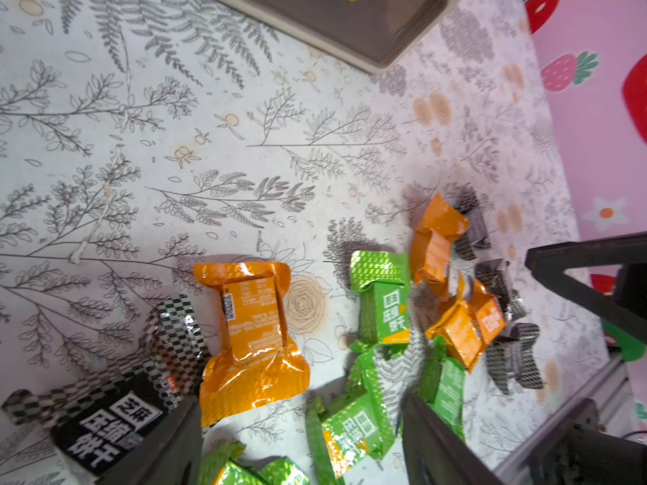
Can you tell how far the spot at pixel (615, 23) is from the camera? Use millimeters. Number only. 542
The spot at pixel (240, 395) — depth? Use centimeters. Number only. 14.0
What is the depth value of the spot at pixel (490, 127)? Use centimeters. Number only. 40.3
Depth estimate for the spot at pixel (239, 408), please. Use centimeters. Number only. 14.0
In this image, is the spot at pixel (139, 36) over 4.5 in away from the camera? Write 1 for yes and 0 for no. 1
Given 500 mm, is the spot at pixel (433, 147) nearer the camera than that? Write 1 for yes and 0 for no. 1
